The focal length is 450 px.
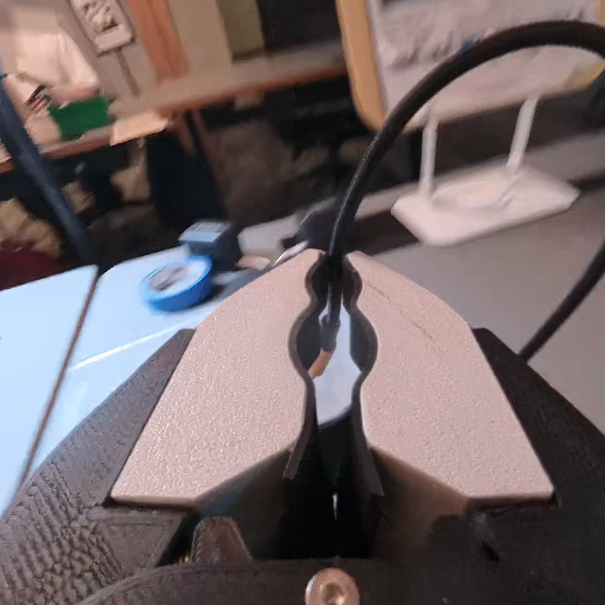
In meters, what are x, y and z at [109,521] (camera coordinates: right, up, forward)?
(-0.026, -0.030, 0.064)

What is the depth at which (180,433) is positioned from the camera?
0.247 ft

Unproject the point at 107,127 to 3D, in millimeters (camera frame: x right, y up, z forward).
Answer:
(-720, 664, 1727)

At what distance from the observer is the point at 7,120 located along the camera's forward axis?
0.658 meters

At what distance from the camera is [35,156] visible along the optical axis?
0.691 metres

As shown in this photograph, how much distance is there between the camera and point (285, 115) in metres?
2.132

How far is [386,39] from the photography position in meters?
0.499

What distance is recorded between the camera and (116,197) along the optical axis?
8.019ft

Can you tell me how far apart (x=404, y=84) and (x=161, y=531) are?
0.559 m

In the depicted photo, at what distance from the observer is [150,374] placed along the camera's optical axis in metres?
0.088

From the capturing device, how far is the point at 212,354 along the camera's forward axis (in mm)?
91

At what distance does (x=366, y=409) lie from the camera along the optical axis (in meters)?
0.076

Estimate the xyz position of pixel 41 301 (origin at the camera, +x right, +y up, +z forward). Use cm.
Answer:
(-36.1, 0.4, 65.9)

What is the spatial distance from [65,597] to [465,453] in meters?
0.056
